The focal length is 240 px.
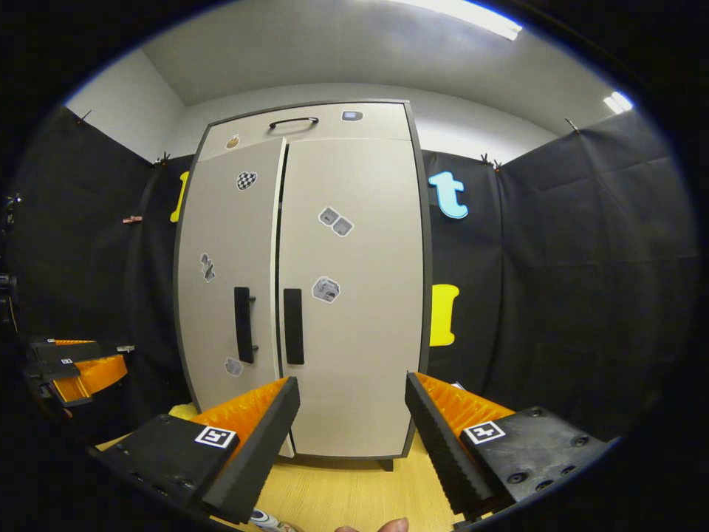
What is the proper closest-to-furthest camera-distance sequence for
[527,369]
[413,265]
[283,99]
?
1. [413,265]
2. [527,369]
3. [283,99]

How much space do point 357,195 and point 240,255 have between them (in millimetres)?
225

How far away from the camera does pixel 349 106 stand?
47.1 centimetres

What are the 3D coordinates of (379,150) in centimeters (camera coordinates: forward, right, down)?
(41.6, 5.0, -25.9)

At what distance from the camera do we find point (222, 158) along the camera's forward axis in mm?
375

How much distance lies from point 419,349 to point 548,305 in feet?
2.650

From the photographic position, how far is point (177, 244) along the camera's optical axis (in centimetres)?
39.8

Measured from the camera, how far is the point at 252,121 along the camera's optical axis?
0.462 meters

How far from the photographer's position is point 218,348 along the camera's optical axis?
0.332 metres

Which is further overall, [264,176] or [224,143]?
[224,143]

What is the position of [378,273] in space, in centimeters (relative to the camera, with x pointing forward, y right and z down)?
(39.0, 4.0, 1.3)

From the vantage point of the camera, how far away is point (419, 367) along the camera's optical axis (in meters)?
0.387

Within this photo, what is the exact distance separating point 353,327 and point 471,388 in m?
1.103

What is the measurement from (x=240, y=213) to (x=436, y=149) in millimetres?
1351

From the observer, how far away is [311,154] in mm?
398

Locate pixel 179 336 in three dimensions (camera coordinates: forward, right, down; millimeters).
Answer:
(382, -369, 168)

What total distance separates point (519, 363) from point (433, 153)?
52.77 inches

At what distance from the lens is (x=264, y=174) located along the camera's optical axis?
320 mm

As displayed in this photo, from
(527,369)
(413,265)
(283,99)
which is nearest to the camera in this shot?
(413,265)

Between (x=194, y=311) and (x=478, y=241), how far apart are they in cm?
121.8

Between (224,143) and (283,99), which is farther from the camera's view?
(283,99)

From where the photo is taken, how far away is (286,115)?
1.526ft
